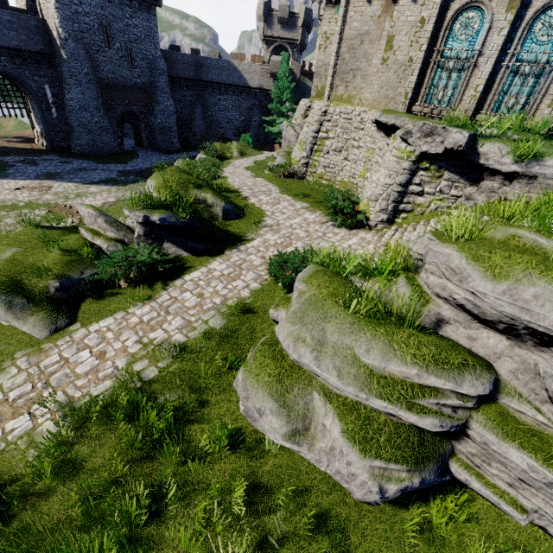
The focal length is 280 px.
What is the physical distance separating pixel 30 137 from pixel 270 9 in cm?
3418

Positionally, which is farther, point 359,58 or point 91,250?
point 359,58

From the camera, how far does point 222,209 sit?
11.7 m

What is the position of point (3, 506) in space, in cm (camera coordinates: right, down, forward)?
(-405, 342, 411)

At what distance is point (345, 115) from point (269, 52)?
30773mm

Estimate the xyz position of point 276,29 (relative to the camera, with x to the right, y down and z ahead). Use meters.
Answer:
(-0.06, -32.51, 36.44)

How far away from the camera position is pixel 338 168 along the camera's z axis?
17.3m

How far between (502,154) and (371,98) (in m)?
8.67

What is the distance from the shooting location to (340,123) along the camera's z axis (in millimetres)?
16609

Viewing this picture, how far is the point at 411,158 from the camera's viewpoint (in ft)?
35.7

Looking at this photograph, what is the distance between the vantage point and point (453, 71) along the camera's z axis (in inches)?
508

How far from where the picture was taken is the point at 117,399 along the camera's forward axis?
215 inches

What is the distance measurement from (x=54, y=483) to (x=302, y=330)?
14.6 feet

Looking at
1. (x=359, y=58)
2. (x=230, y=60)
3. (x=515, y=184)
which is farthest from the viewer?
(x=230, y=60)

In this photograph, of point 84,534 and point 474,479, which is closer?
point 84,534

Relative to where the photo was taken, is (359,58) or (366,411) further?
(359,58)

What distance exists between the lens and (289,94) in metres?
32.1

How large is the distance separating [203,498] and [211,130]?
45.0 meters

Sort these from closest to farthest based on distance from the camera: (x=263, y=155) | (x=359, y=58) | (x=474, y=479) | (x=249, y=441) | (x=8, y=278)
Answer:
(x=474, y=479), (x=249, y=441), (x=8, y=278), (x=359, y=58), (x=263, y=155)

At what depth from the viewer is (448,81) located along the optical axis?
1344 cm

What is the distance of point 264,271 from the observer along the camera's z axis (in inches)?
360

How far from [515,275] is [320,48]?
21.9 m

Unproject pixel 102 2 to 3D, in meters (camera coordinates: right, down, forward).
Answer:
(-16.49, -25.98, 26.19)
